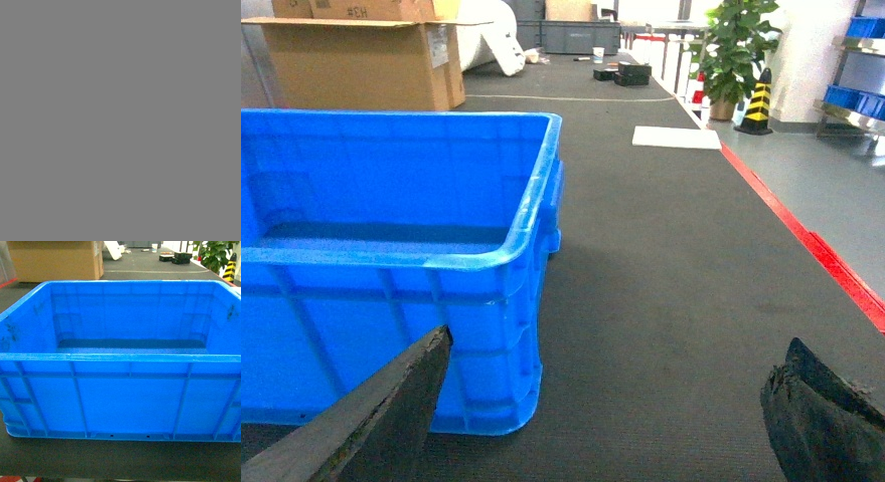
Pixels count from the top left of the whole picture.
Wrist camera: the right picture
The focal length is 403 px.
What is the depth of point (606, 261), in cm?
53.7
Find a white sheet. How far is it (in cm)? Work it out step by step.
Pixel: (676, 136)
Edge pixels: (632, 135), (719, 140)
Size in the image = √((719 - 632)² + (140 - 135)²) = 87 px
True size ≈ 21.8 cm
Depth = focal length × true size / size in the image = 403 × 21.8 / 87 = 101.0 cm
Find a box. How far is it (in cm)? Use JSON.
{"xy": [372, 302], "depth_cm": 23.9}
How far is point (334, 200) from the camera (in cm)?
56.0
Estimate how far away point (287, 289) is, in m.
0.231
